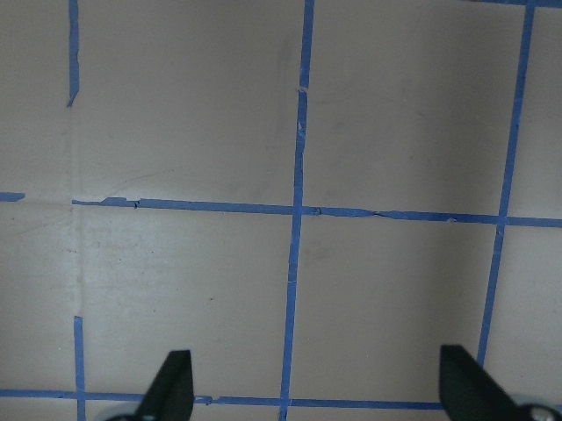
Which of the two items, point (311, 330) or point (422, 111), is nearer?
point (422, 111)

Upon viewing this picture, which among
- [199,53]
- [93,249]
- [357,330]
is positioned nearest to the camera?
[199,53]

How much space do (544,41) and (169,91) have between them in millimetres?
404

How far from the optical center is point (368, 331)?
19.39 inches

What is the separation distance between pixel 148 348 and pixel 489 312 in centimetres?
41.2

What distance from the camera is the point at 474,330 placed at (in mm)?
497

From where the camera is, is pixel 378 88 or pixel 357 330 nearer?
pixel 378 88

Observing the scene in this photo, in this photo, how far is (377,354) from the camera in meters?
0.499

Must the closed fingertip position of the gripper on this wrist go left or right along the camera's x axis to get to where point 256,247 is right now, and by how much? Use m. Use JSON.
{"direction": "left", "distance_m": 0.041}

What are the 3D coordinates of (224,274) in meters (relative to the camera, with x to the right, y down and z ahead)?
(-0.067, 0.073, 0.473)

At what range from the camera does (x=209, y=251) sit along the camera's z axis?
0.467 m

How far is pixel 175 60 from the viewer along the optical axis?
42.6 cm

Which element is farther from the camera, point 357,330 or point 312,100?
point 357,330

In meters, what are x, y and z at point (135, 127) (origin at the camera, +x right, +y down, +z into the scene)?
(-0.157, -0.091, 0.438)

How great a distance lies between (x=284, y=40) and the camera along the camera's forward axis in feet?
1.395

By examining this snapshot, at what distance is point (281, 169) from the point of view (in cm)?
45.2

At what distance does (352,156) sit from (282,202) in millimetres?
93

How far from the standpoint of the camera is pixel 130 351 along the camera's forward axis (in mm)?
486

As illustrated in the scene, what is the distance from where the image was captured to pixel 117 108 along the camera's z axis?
0.434 m

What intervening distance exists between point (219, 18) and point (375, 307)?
365mm

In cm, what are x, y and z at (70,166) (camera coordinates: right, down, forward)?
(-23.0, -5.0, 44.4)

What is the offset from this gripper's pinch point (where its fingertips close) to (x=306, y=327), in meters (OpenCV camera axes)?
(0.018, 0.081, 0.328)

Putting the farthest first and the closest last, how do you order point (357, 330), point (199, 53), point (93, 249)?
point (357, 330)
point (93, 249)
point (199, 53)

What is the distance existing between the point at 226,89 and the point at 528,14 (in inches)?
12.93

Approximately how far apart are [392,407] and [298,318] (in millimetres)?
171

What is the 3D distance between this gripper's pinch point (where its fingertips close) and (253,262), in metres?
0.315

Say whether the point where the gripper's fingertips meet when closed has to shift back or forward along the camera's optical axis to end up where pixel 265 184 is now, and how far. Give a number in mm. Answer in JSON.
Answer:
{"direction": "forward", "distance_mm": 294}
